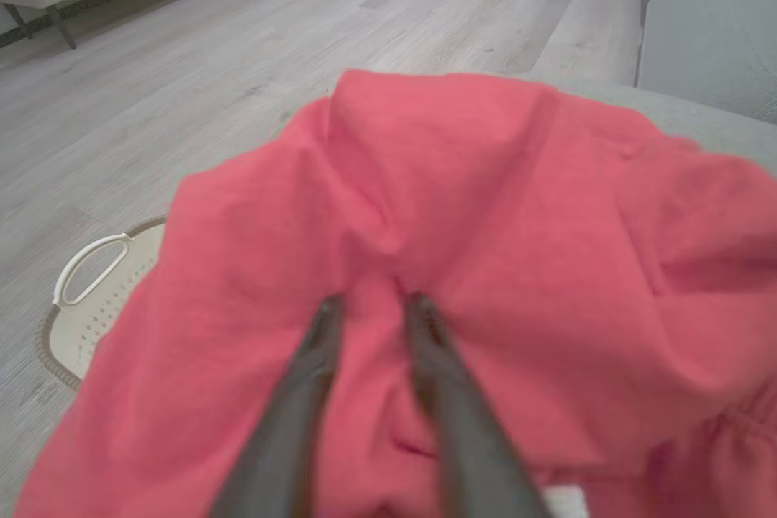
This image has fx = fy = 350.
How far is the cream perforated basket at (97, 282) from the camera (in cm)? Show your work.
Physical size ≈ 19.6 cm
Edges: (46, 367), (130, 230)
Size in the image = sqrt((130 - 46)^2 + (367 - 230)^2) = 161 px
Depth = focal length * physical size / size in the image = 350 * 19.6 / 161 = 42.6 cm
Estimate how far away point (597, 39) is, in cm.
114.6
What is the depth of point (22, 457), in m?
0.442
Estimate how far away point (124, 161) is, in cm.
81.1
